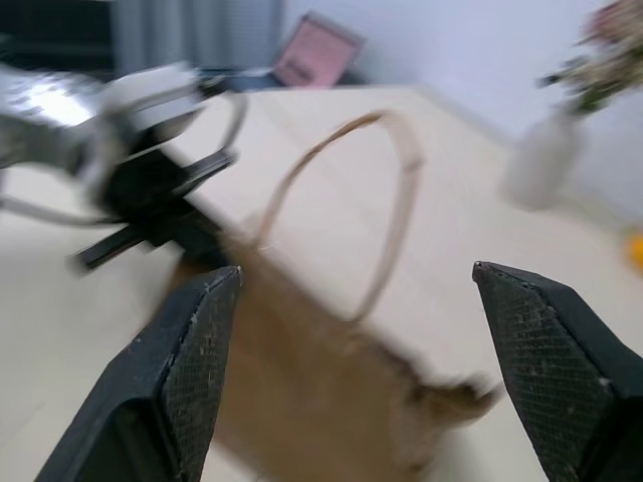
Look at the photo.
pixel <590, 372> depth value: 0.06 m
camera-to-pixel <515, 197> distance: 0.60 m
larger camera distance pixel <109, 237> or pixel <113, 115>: Pixel <109, 237>
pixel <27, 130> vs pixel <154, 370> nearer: Pixel <154, 370>
